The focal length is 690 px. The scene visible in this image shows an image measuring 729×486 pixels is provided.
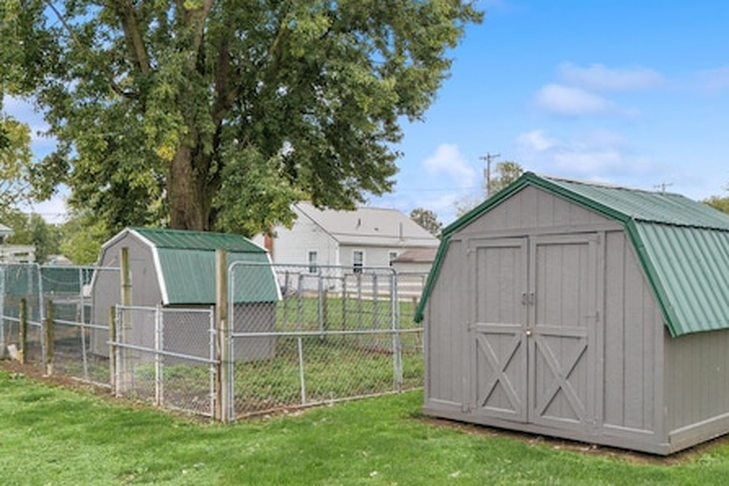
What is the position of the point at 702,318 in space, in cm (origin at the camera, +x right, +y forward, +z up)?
(320, 635, -72)

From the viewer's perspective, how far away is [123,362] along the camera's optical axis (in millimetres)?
10158

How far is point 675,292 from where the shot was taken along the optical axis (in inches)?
245

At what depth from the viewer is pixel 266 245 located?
41.5m

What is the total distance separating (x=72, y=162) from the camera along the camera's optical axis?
1674cm

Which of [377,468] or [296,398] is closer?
[377,468]

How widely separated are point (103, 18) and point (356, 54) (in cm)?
553

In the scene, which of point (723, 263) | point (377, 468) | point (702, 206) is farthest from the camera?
point (702, 206)

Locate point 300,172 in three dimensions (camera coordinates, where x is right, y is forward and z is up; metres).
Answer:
(-1.50, 16.76, 1.68)

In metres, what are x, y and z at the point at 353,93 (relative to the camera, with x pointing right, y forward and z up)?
(-0.23, 15.07, 3.20)

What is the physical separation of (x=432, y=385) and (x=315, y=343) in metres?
8.03

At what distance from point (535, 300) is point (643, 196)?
2119 millimetres

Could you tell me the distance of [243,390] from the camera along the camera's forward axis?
9993 mm

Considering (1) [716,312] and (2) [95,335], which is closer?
(1) [716,312]

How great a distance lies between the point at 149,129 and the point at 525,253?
350 inches

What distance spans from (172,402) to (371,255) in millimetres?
31143

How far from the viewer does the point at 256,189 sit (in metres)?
14.5

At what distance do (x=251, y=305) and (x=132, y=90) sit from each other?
20.5 ft

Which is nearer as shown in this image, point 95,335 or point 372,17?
point 95,335

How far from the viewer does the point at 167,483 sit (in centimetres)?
582

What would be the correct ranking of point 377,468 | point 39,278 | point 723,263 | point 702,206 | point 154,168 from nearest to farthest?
1. point 377,468
2. point 723,263
3. point 702,206
4. point 39,278
5. point 154,168

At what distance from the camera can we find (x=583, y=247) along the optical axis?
22.1ft

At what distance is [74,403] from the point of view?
9.34 m
